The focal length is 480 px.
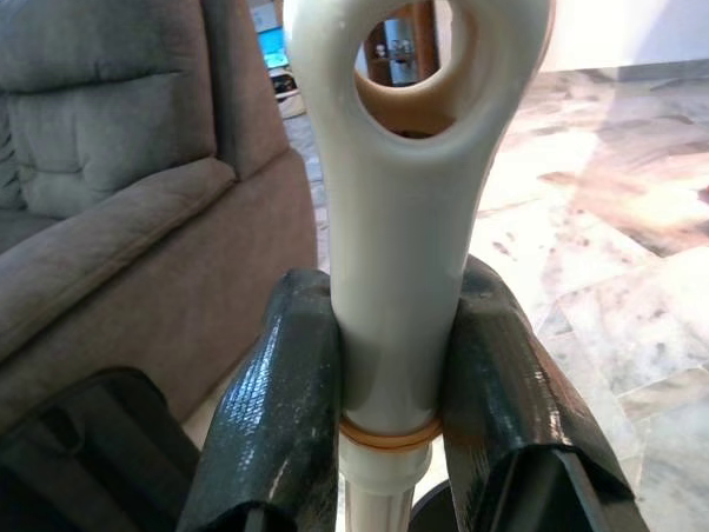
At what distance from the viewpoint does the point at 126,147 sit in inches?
36.14

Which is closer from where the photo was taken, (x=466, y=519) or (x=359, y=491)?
(x=466, y=519)

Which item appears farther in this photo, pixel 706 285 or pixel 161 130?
pixel 706 285

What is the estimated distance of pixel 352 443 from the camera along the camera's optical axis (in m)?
0.090

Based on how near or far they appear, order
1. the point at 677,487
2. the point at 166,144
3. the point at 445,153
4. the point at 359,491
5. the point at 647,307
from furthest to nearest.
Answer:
1. the point at 647,307
2. the point at 166,144
3. the point at 677,487
4. the point at 359,491
5. the point at 445,153

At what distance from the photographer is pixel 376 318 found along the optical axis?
2.84 inches

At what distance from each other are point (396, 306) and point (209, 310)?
92.3cm

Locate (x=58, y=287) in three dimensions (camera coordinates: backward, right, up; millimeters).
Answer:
(-756, -471, -35)

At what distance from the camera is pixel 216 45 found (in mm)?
919

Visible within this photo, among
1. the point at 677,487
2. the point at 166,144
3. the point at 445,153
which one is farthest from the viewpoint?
the point at 166,144

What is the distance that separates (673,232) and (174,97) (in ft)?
4.122

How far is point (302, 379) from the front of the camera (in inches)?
2.47

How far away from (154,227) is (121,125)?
0.790 ft

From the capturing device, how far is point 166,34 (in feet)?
2.752

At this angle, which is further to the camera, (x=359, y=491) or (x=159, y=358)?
(x=159, y=358)

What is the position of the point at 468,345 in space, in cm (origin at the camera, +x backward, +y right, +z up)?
(-7.2, 1.7, -1.2)

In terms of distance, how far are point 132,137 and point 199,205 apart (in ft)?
0.616

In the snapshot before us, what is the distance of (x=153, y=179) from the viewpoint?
2.920 feet

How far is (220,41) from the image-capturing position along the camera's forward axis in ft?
3.027

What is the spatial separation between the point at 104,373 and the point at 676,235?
1361 mm

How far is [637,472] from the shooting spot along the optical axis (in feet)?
2.626

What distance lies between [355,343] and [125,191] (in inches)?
36.13

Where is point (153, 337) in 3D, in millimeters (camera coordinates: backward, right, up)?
(-850, -358, -127)
